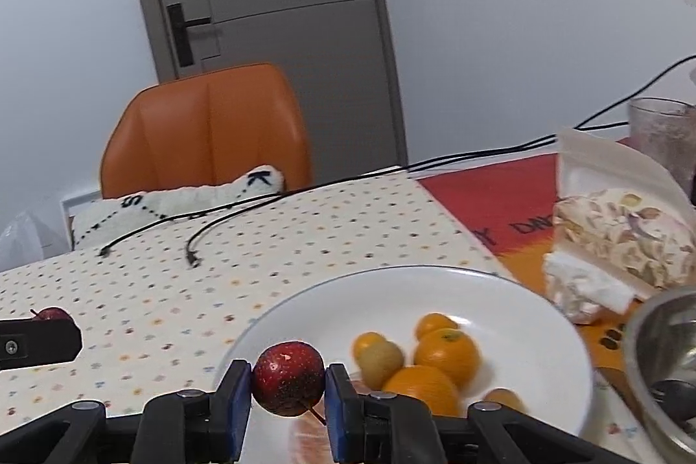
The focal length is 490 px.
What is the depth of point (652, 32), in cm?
56.6
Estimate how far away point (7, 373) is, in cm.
37.5
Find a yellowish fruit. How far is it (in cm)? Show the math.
Pixel: (380, 359)
Endpoints: (362, 379), (396, 345)
Span in the image = √((396 − 362)² + (379 − 345)²) = 48 px
Real span ≈ 2.7 cm
Distance = focal length × real span / span in the image = 490 × 2.7 / 48 = 27.6 cm
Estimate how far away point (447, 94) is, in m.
1.412
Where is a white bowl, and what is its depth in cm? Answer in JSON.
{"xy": [534, 354], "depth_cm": 25.5}
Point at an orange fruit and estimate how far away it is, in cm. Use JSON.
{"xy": [448, 350], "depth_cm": 25.6}
